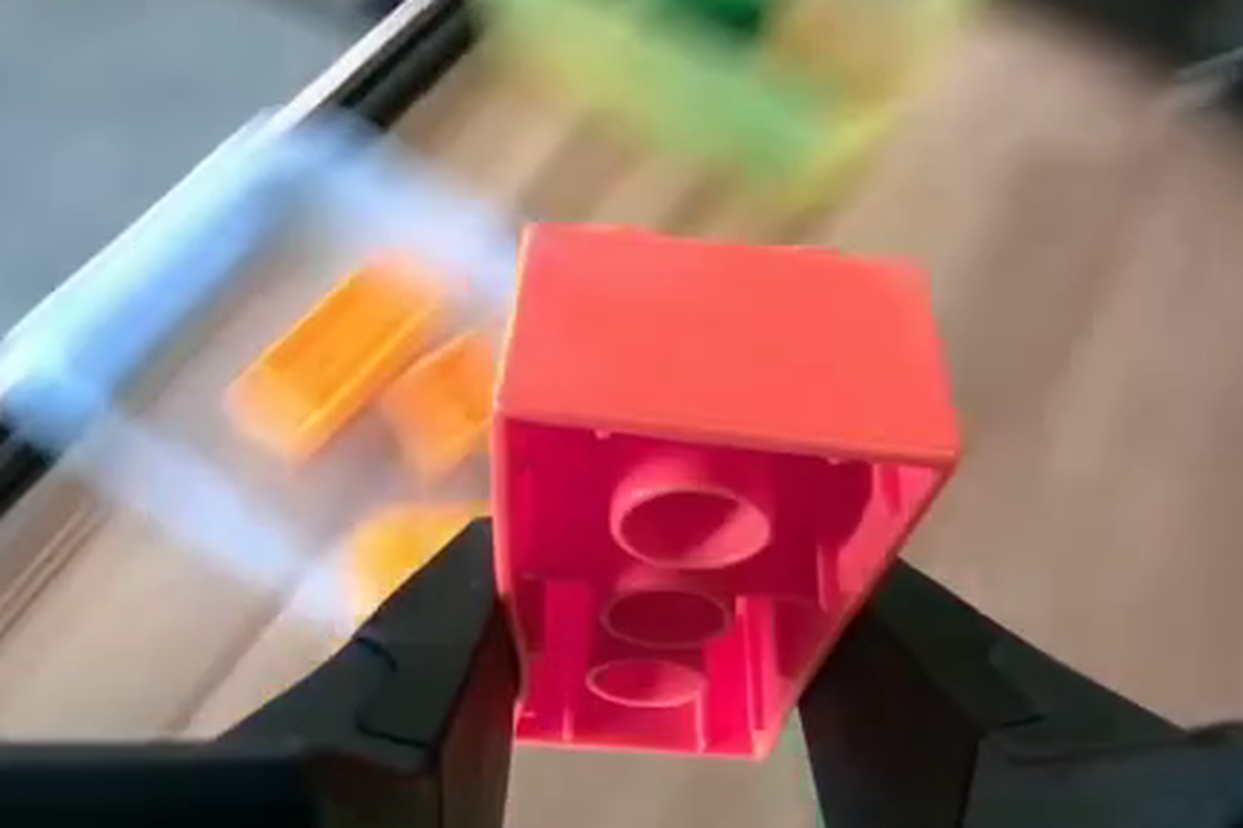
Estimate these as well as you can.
To place a cup beside the orange block seen at column 321, row 370 on the side away from the red block seen at column 725, row 437, should it go right or left of the orange block seen at column 321, row 370 in the image?
Left.
With a horizontal ruler's zero at the left edge of the photo, which has the larger reading, the orange block seen at column 321, row 370 or the red block seen at column 725, row 437?
The red block.
